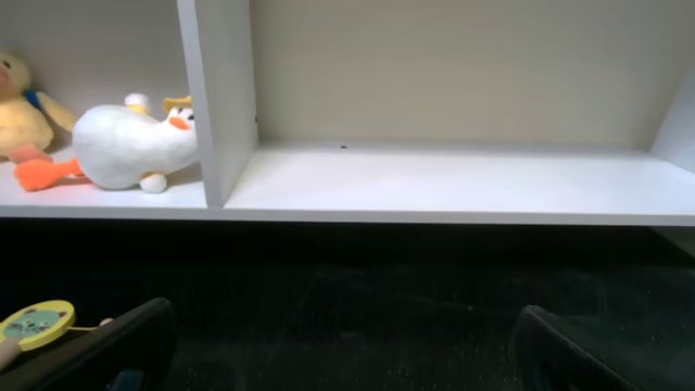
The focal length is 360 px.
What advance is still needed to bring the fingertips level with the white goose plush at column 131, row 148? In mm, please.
228 millimetres
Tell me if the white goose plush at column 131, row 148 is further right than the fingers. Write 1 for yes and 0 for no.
0
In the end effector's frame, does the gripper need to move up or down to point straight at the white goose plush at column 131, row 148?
down
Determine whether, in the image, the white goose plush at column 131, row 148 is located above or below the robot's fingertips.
above
